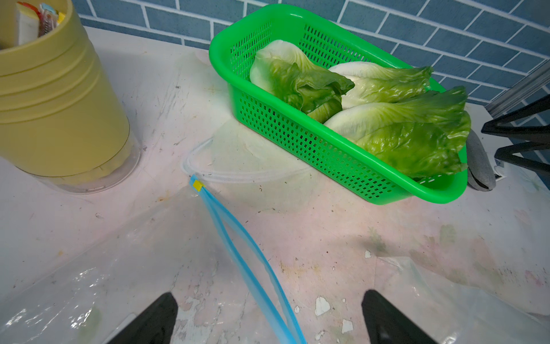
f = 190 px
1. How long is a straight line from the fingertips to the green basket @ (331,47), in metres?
0.402m
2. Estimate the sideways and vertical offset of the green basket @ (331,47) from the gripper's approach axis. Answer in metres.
right 0.115m, up 0.139m
